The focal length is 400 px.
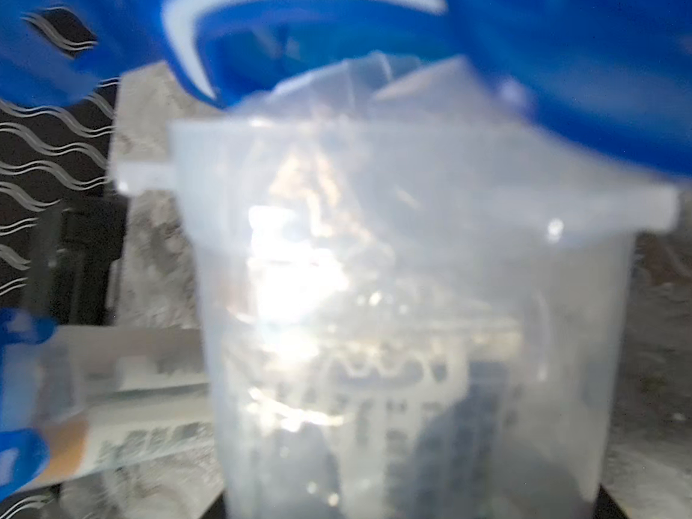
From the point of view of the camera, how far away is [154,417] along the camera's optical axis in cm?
24.8

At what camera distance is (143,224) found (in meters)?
0.503

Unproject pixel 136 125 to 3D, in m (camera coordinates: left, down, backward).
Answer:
(0.259, -0.160, -0.572)

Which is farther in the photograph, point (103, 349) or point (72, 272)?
point (72, 272)

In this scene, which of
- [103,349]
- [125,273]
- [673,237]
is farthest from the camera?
[125,273]

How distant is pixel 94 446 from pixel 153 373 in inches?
1.56

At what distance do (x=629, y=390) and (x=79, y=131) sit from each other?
30.69 inches

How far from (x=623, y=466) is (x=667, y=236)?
3.13 inches

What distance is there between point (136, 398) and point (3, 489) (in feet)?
0.184

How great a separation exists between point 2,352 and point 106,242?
363mm

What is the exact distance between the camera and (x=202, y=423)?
0.268 meters

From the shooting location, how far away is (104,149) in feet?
2.336

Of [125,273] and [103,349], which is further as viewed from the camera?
[125,273]

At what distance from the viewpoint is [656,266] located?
130mm

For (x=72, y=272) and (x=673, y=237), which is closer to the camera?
(x=673, y=237)

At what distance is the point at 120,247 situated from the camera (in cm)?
56.5

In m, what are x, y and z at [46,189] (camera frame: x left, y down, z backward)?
(0.418, -0.094, -0.664)

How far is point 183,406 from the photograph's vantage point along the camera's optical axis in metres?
0.258

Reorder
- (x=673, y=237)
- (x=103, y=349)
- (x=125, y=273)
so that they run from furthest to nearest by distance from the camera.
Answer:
(x=125, y=273) → (x=103, y=349) → (x=673, y=237)

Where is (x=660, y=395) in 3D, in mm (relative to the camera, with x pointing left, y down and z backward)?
(-111, 45, -125)

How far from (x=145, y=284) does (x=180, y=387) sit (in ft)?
0.820

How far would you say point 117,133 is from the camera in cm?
63.2

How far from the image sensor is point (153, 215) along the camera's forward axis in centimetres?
48.9
